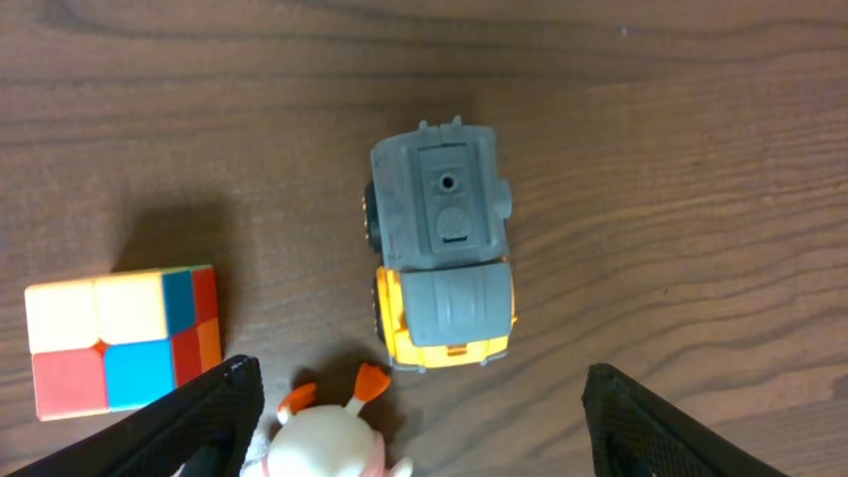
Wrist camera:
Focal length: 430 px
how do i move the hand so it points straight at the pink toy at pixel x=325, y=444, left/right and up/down 0.040 metres to the left, then 0.083 metres down
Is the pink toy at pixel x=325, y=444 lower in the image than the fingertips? yes
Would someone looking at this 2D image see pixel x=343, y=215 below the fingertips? no
